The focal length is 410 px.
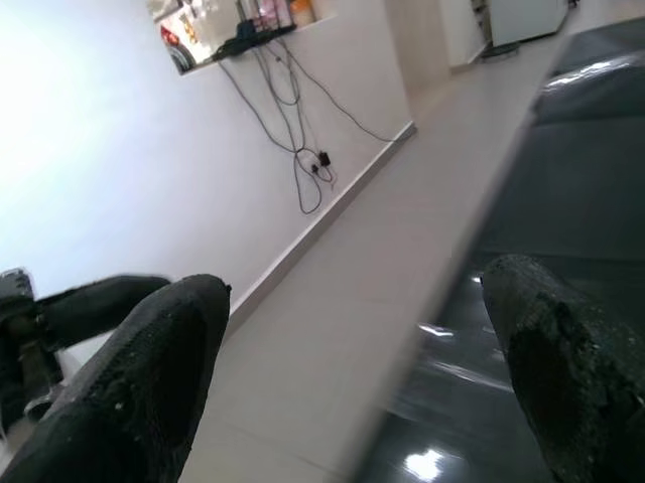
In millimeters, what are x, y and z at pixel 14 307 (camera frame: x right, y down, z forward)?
(-134, 30, 177)

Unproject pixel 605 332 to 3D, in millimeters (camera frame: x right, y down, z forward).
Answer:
(44, 15, 64)

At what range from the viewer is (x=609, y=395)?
6.1cm

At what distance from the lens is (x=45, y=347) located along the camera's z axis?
187mm

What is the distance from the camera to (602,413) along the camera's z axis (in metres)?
0.061

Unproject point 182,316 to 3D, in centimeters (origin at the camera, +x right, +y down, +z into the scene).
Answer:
(-2.7, 1.5, 7.7)

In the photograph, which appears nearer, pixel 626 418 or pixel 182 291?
pixel 626 418

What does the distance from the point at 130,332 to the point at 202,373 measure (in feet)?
0.063

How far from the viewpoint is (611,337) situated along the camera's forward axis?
0.207ft

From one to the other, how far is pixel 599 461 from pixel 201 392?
6.9cm

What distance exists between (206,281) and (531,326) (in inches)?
2.67

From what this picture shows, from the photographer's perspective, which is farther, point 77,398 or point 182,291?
point 182,291

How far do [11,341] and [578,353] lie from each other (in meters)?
0.214

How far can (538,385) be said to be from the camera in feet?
0.242

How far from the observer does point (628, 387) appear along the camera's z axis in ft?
0.187

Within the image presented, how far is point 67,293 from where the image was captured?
199 mm

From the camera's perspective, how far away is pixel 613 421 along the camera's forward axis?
0.060 metres

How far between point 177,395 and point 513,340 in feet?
0.214

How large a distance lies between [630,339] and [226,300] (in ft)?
0.259

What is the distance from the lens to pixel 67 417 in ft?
0.186
